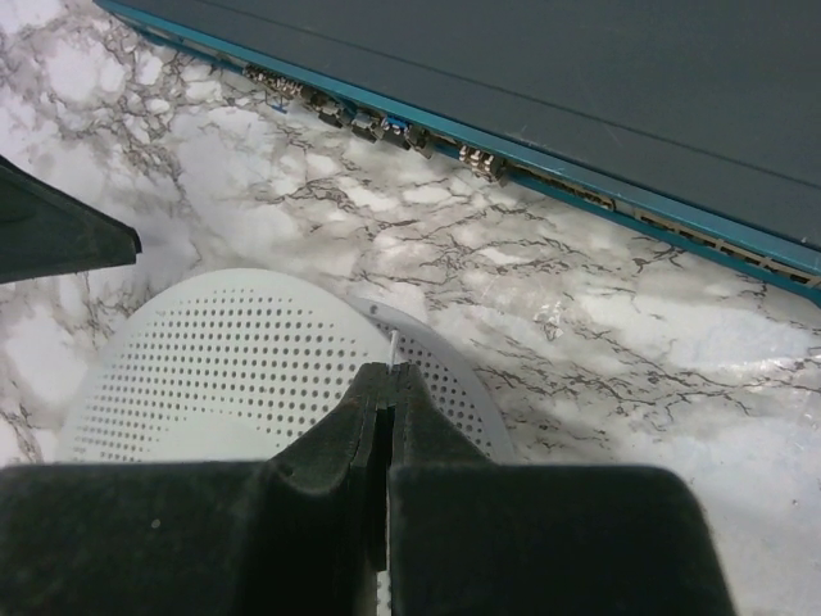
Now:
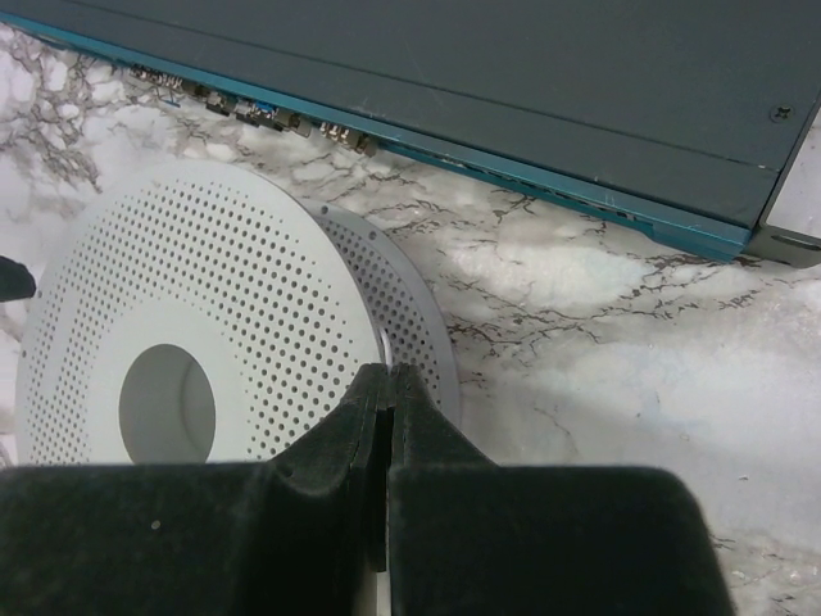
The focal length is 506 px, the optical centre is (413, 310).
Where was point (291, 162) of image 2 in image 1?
[402, 182]
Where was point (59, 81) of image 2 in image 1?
[152, 75]
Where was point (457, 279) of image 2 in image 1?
[584, 326]
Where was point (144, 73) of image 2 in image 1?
[260, 75]
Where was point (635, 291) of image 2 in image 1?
[798, 364]
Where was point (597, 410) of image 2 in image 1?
[742, 489]
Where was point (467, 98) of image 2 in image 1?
[648, 137]
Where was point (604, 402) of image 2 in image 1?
[752, 481]
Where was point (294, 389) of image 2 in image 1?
hidden
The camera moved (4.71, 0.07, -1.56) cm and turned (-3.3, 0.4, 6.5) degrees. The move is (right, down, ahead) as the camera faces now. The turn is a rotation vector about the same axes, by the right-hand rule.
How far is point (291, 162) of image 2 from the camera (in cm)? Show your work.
Match in image 1: (402, 182)
Lens distortion: small
With the camera's turn undone = (402, 182) rotated by (3.3, -0.4, -6.5) degrees = (382, 153)
Disparity in x = 382 - 291 = 91 px
Pixels from centre = 382 - 413 = -31 px
Depth = (focal length * move right - pixels from centre * move ahead) / disparity = (506 * 4.71 - (-31) * (-1.56)) / 91 = (2383.26 - 48.36) / 91 = 2334.9 / 91 = 25.7 cm
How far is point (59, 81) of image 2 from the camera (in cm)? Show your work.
Match in image 1: (152, 75)
Lens distortion: small
With the camera's turn undone = (152, 75) rotated by (3.3, -0.4, -6.5) degrees = (113, 70)
Disparity in x = 113 - 59 = 54 px
Pixels from centre = 113 - 413 = -300 px
Depth = (focal length * move right - pixels from centre * move ahead) / disparity = (506 * 4.71 - (-300) * (-1.56)) / 54 = (2383.26 - 468) / 54 = 1915.26 / 54 = 35.5 cm
